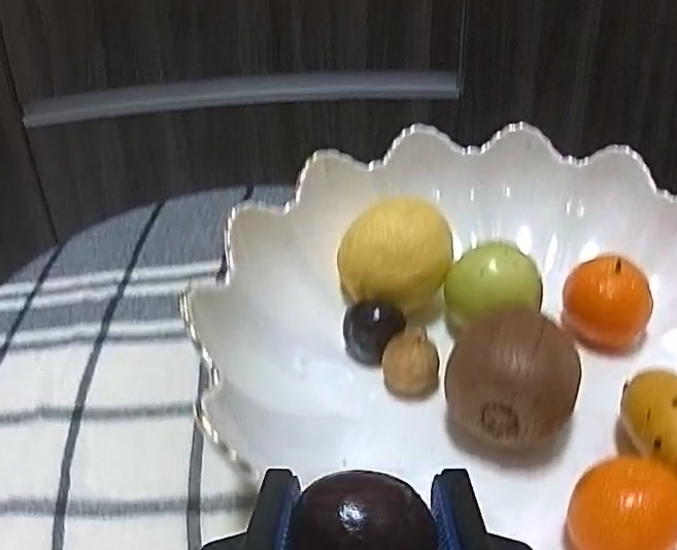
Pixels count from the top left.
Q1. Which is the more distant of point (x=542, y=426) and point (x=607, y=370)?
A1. Point (x=607, y=370), I'd say.

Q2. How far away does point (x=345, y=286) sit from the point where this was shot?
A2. Depth: 31.6 centimeters.

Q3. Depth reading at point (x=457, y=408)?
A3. It's about 24.6 centimeters away.

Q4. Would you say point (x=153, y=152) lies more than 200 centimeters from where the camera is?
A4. No

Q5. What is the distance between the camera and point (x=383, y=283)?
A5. I'd estimate 29.6 centimeters.

